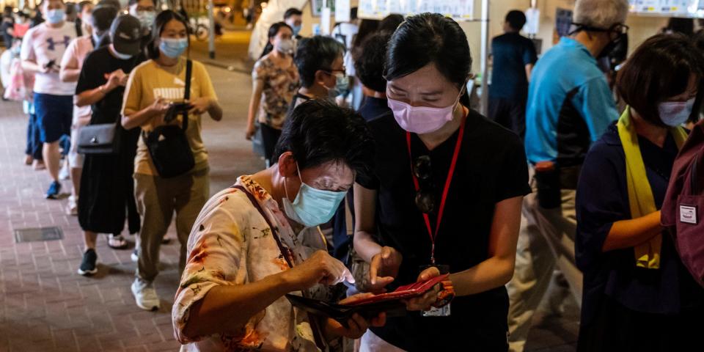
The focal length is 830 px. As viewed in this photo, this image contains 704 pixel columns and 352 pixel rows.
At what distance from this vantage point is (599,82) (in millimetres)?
4434

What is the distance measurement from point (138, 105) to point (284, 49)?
249 centimetres

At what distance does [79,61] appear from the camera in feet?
23.8

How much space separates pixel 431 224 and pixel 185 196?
3.21m

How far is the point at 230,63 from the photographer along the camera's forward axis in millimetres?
24562

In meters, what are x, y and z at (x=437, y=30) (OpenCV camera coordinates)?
(0.26, -0.44, 2.53)

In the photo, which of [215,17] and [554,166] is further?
[215,17]

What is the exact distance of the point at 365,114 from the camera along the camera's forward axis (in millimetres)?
4070

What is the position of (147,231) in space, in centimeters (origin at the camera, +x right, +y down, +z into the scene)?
(-138, 37, 559)

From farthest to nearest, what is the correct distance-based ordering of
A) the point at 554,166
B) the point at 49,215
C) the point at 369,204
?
the point at 49,215 → the point at 554,166 → the point at 369,204

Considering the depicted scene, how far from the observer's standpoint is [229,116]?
14492 millimetres

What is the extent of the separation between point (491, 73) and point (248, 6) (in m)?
40.6

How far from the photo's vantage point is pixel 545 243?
503cm

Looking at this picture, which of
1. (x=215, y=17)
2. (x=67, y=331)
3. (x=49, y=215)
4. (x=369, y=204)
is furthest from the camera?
(x=215, y=17)

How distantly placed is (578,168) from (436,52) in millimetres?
2225

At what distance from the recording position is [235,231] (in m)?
2.18

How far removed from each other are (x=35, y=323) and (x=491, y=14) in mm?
7395

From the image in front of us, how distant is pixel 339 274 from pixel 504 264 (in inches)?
27.2

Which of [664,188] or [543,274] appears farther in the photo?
[543,274]

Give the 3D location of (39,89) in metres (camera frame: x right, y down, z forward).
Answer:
(-3.25, -0.91, 8.64)

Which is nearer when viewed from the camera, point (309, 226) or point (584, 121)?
point (309, 226)

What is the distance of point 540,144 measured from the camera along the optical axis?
4.61 metres

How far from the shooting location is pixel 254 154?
11.2 meters
